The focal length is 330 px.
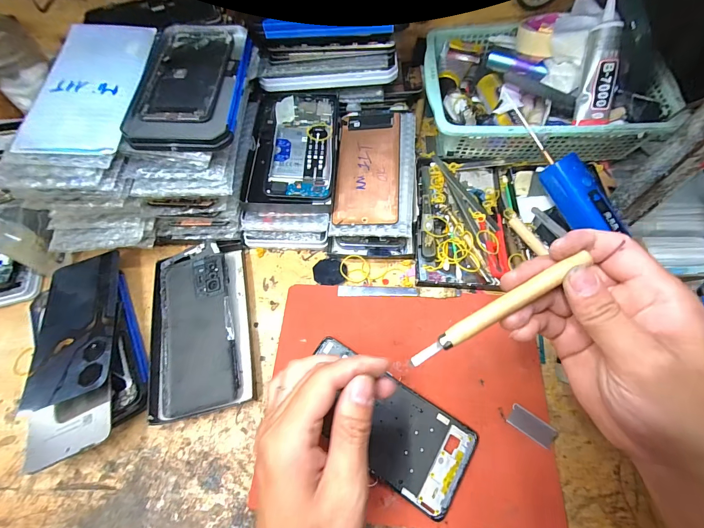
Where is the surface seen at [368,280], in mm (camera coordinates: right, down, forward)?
(18, 19, 361)

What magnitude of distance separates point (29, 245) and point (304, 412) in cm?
36.2

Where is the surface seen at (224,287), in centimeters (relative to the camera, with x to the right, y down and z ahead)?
(-13.7, 2.5, 35.3)

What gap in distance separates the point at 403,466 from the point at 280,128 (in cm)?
37.2

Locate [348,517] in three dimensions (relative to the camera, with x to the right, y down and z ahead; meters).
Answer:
(-0.002, 0.135, 0.175)

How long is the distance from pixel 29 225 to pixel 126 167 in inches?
7.24

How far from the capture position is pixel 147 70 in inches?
12.29

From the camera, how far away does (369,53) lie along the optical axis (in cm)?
38.4

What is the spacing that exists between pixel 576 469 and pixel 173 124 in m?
0.455

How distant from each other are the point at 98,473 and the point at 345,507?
25.7cm

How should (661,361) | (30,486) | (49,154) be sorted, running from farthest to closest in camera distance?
(30,486), (49,154), (661,361)

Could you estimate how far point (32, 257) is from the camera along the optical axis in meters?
0.357

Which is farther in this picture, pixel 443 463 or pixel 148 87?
pixel 148 87

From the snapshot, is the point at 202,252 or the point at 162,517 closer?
the point at 162,517

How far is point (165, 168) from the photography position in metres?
0.299

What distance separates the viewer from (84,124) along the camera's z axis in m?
0.280

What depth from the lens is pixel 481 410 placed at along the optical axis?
0.962 feet

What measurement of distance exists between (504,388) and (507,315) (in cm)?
13.2

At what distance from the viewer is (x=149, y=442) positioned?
302 millimetres

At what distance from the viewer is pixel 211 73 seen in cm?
32.9

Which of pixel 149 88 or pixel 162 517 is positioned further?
pixel 149 88

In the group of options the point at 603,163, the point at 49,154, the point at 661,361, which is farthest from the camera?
the point at 603,163

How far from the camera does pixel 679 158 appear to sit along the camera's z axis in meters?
0.280
